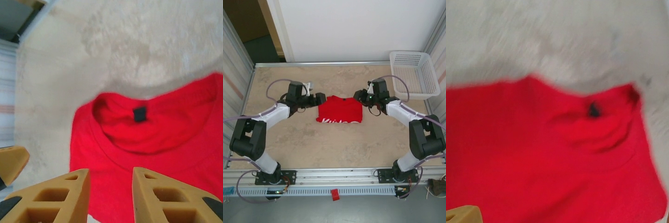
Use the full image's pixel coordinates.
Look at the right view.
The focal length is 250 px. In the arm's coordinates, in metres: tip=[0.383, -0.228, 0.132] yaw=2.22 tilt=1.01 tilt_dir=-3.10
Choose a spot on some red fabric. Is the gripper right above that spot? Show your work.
Red fabric: pixel (530, 164)
Spot straight below the gripper: (464, 208)
Error right in the picture ≈ 0.032 m
Error up in the picture ≈ 0.032 m
Picture right, in the arm's axes = (cos(yaw), sin(yaw)) = (cos(2.22), sin(2.22)) = (-0.605, 0.797)
Picture up, in the arm's axes = (-sin(yaw), cos(yaw)) = (-0.797, -0.605)
Move = error right × picture right + error up × picture up = 0.032 × (-0.605, 0.797) + 0.032 × (-0.797, -0.605) = (-0.045, 0.006) m
New position = tip + move = (0.383, -0.228) + (-0.045, 0.006) = (0.338, -0.222) m
Length of the move = √((-0.045)² + 0.006²) = 0.045 m
Lined up (within 0.02 m)? 0.045 ≥ 0.02, so no
